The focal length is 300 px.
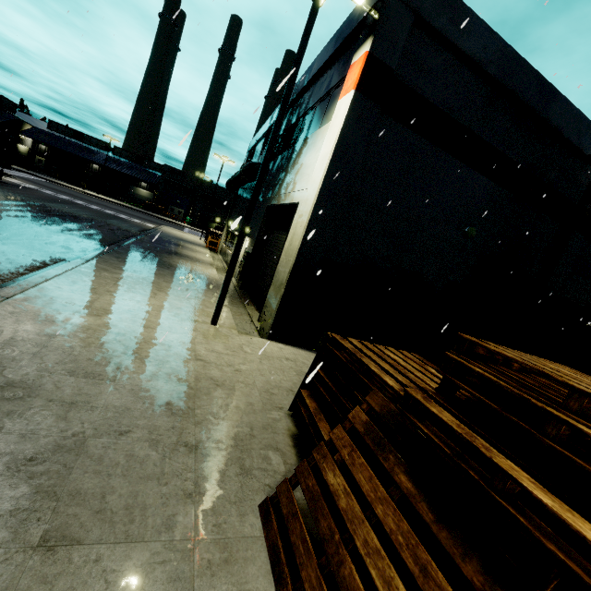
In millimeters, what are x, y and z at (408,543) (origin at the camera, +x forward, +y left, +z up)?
(2283, -874, -1916)

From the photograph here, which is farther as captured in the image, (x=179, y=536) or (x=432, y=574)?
(x=179, y=536)

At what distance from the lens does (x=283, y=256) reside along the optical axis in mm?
10414

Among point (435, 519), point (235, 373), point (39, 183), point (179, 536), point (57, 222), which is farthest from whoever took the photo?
point (39, 183)

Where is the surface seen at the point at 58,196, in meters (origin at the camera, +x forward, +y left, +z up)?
(30.16, 24.17, 10.13)

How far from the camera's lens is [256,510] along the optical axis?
338 centimetres

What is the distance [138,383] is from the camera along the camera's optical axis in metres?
4.85

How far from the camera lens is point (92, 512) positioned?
109 inches

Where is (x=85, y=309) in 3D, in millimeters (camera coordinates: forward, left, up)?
(6777, 4818, -328)

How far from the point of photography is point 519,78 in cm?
945

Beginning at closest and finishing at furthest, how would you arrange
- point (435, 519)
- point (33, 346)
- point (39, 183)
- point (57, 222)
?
point (435, 519) < point (33, 346) < point (57, 222) < point (39, 183)

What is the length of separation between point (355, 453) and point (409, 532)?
0.84m

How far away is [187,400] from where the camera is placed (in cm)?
488

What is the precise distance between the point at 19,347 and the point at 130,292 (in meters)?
4.45

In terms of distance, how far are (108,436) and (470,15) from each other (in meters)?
13.1

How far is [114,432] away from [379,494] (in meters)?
3.22

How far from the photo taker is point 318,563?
2627mm

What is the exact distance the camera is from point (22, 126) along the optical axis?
179ft

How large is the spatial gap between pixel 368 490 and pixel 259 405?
3.04 metres

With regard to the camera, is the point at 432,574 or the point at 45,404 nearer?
the point at 432,574

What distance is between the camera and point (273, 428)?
16.2ft

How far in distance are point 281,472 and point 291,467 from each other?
207 mm

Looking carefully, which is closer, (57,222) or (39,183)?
(57,222)
